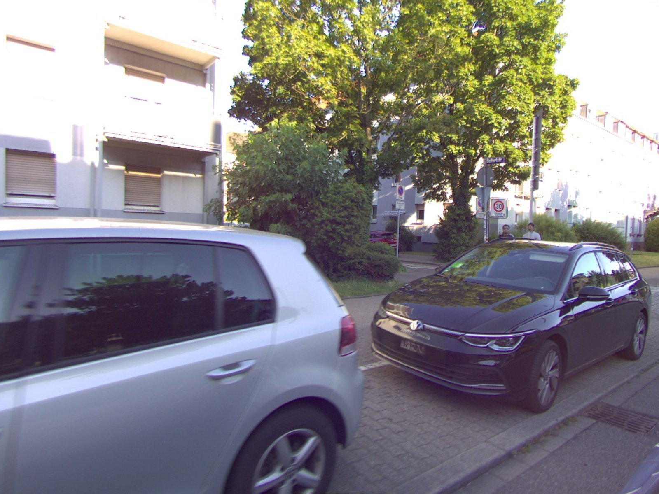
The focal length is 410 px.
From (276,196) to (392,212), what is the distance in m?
22.1

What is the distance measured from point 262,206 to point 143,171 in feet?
16.3

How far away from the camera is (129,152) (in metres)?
12.2

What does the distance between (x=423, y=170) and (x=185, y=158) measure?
48.8ft

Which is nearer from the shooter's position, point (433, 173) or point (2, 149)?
point (2, 149)

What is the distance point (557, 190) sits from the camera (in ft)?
95.1

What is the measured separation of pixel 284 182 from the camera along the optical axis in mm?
10287

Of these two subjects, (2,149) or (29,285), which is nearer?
(29,285)

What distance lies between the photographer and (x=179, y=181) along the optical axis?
13.1m

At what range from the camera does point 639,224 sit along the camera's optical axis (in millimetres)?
42087

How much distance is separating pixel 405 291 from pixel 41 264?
3.44 m

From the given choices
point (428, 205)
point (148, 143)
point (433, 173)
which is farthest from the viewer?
point (428, 205)

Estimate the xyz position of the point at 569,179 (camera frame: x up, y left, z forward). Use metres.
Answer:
(4.86, -17.97, 30.04)

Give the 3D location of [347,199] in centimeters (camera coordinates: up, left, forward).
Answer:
(113, -46, 1018)

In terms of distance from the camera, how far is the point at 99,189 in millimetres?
11836

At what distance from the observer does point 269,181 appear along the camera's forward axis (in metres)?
10.2

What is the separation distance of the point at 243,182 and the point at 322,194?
2.03 meters

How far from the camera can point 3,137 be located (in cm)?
1048

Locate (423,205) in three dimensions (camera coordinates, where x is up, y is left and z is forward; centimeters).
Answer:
(291, -688, 2970)

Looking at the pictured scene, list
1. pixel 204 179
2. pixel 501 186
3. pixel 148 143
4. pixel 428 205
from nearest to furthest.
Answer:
1. pixel 148 143
2. pixel 204 179
3. pixel 501 186
4. pixel 428 205

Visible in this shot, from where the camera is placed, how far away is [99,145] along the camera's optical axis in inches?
447

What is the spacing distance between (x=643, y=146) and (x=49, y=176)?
50443mm

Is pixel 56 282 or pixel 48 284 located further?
pixel 56 282
